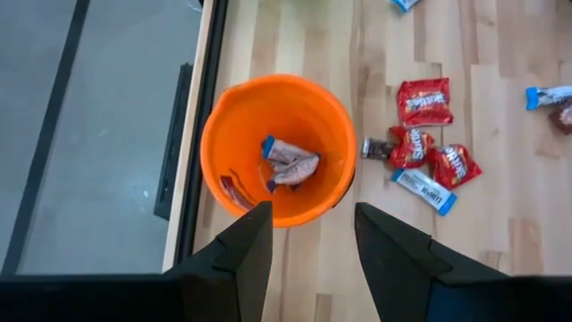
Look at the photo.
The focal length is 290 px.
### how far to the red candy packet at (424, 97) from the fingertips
40.1 cm

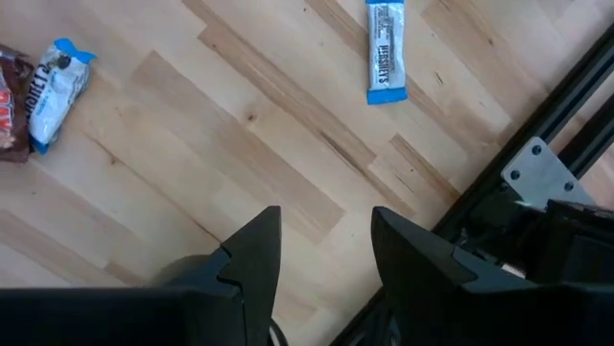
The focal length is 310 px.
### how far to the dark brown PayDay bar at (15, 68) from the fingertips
25.6 cm

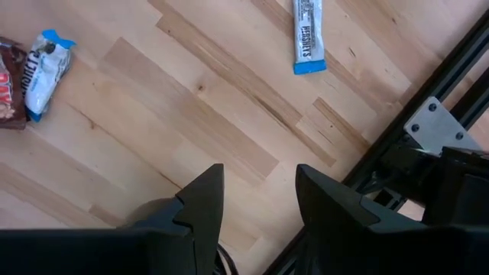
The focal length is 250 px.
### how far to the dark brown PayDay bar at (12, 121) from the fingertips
25.9 cm

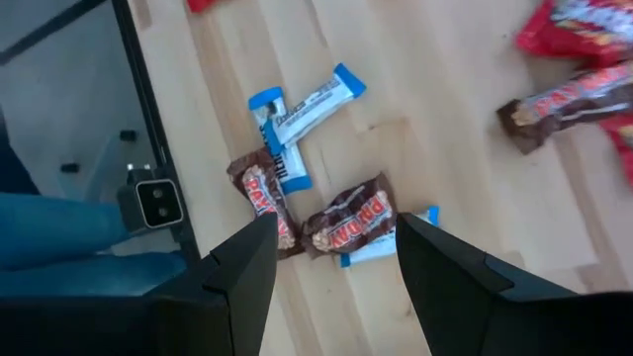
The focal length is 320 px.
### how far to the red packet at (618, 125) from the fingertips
22.2 cm

